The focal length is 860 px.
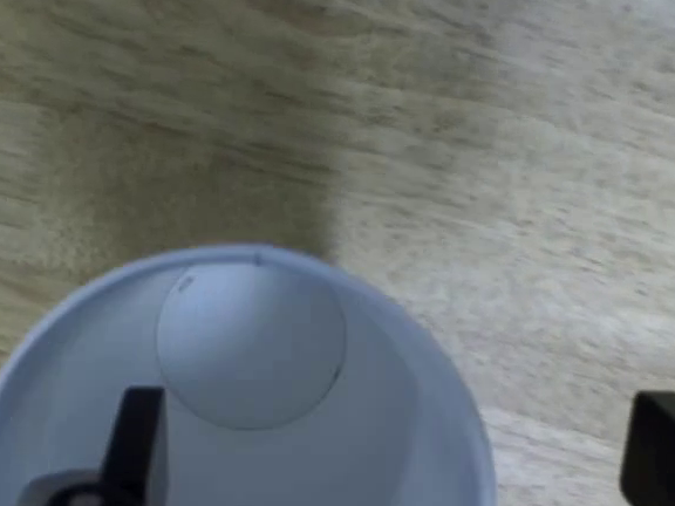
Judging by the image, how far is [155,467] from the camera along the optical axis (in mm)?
130

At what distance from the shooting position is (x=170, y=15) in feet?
0.851

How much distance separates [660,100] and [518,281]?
6.7cm

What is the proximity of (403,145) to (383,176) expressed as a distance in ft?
0.036

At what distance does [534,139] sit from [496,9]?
40 millimetres

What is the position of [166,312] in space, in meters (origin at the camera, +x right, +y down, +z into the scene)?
(-0.053, 0.018, 0.263)

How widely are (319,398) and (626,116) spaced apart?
0.126 m

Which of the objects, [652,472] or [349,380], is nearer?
[652,472]

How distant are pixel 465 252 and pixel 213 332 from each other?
0.083m

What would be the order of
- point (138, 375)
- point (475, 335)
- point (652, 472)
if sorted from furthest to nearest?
point (475, 335) → point (138, 375) → point (652, 472)

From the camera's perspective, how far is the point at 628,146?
0.902ft

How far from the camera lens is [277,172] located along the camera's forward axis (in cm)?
26.8

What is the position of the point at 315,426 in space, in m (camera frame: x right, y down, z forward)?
(-0.007, 0.054, 0.264)

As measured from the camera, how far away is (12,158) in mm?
261

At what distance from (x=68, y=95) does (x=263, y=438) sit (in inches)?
4.82

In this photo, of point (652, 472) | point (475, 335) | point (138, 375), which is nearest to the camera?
point (652, 472)

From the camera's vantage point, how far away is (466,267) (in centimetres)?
27.6

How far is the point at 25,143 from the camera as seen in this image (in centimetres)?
26.1

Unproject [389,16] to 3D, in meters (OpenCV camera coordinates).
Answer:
(0.015, -0.070, 0.264)

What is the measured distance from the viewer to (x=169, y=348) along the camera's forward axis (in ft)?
0.869

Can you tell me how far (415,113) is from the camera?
0.269m

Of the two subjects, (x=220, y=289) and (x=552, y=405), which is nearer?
(x=220, y=289)
